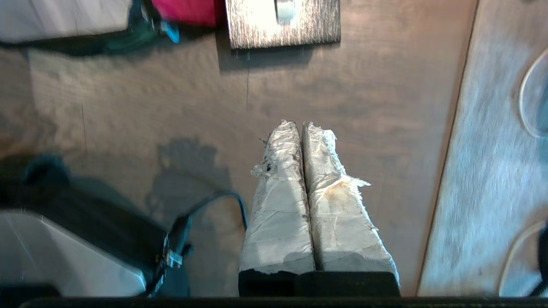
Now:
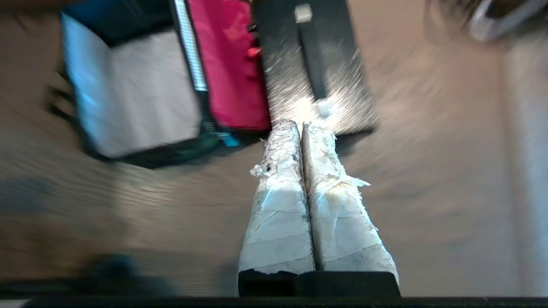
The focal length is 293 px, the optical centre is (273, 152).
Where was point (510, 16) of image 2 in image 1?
out of view
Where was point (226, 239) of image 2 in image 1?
[169, 143]
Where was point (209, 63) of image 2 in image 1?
out of view
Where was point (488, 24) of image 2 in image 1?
out of view
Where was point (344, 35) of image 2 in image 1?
out of view
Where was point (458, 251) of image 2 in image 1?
[388, 166]
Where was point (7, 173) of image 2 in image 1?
out of view
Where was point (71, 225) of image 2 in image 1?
out of view
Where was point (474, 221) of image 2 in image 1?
[408, 141]
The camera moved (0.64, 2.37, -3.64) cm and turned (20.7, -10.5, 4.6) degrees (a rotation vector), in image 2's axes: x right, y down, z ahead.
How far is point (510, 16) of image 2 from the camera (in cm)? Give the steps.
Match in image 1: out of view, so can't triangulate
Depth ~ 58.9 cm
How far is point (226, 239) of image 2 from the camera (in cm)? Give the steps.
Match in image 1: (169, 143)
Lens distortion: small
Without the rotation = (169, 143) rotated by (-20.7, 10.5, -4.6) degrees = (226, 257)
Shift in y = 257 - 239 = 18 px
Pixels from centre = 257 - 152 = 105 px
Depth = (focal length * move down - pixels from centre * move ahead) / shift = (293 * 2.37 - 105 * (-3.64)) / 18 = (694.41 - (-382.2)) / 18 = 1076.61 / 18 = 59.8 cm
